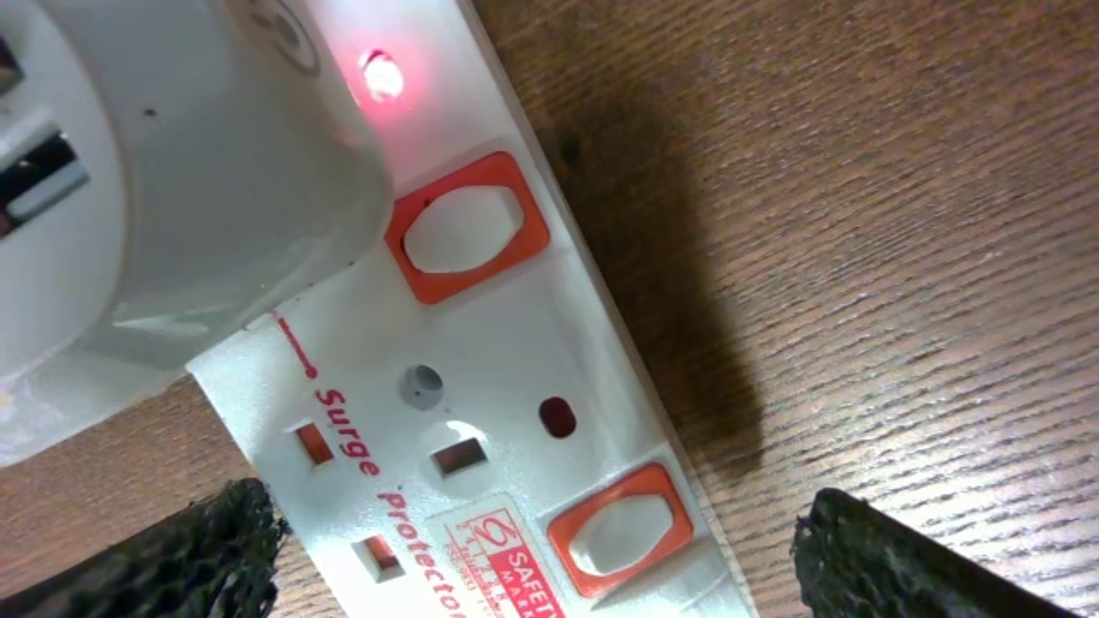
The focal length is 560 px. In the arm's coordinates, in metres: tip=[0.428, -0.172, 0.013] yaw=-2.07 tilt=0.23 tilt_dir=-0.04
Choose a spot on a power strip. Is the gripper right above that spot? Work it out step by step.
Power strip: at (464, 395)
Spot straight below the gripper: (543, 512)
Offset right in the image ≈ -0.012 m
Offset up in the image ≈ 0.023 m
Image right, in the arm's axes = (cos(yaw), sin(yaw)) = (cos(-2.07), sin(-2.07)) = (-0.479, -0.878)
Image up, in the arm's axes = (-sin(yaw), cos(yaw)) = (0.878, -0.479)
Move = offset right * image right + offset up * image up = -0.012 * (-0.479, -0.878) + 0.023 * (0.878, -0.479) = (0.026, 0.000) m
Target = tip + move = (0.428, -0.172) + (0.026, 0.000) = (0.454, -0.172) m
Distance to move = sqrt(0.026^2 + 0.000^2) = 0.026 m
Lined up (within 0.02 m)? 0.026 >= 0.02, so no
